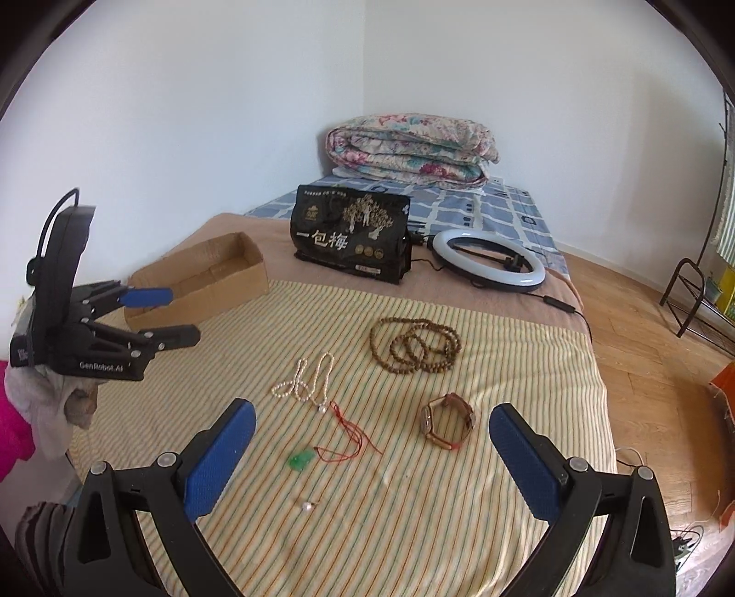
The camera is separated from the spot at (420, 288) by 48.5 centimeters.
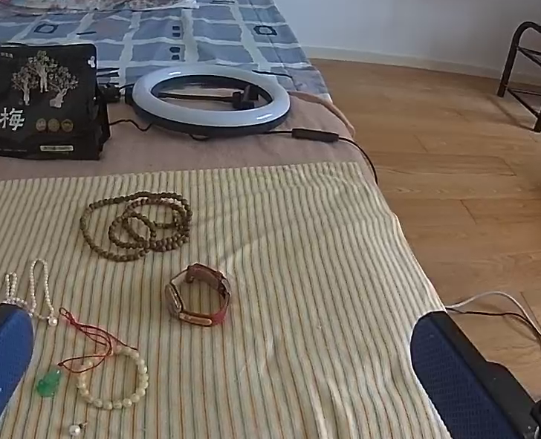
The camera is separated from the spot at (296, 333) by 40.7 centimeters.
